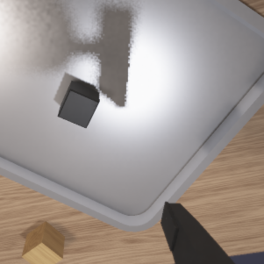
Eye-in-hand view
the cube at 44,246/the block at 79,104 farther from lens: The cube
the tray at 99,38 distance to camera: 21.9 centimeters
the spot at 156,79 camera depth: 24.1 centimeters
